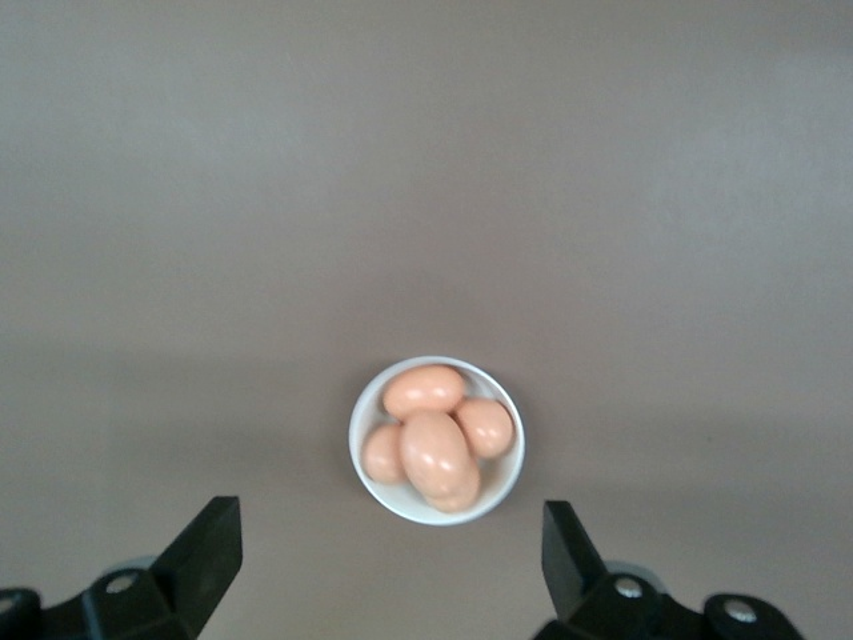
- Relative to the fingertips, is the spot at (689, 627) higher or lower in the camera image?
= lower
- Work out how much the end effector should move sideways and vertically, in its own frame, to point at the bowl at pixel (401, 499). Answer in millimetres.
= left 7; down 88
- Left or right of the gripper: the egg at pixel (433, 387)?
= right
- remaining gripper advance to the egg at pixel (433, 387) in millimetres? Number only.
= 194
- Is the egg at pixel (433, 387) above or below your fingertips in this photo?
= above
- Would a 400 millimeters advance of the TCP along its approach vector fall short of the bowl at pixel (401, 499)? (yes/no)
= no
